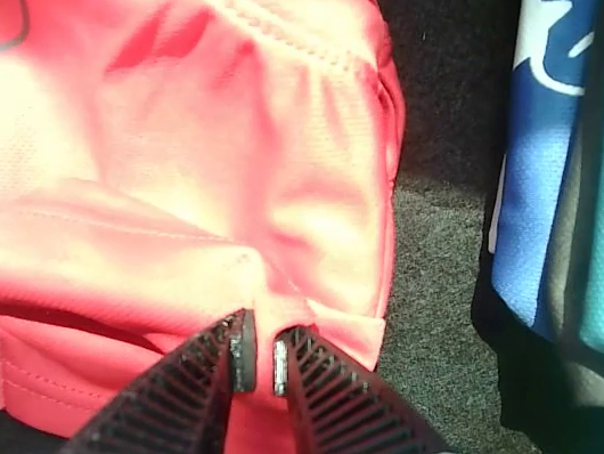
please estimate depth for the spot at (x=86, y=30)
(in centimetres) 15.9
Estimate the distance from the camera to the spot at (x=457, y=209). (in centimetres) 18.4
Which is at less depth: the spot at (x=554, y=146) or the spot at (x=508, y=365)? spot at (x=554, y=146)
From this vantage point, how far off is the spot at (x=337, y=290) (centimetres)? 15.0
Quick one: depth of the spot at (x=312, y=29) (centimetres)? 15.5
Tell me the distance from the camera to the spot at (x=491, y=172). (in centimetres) 18.3
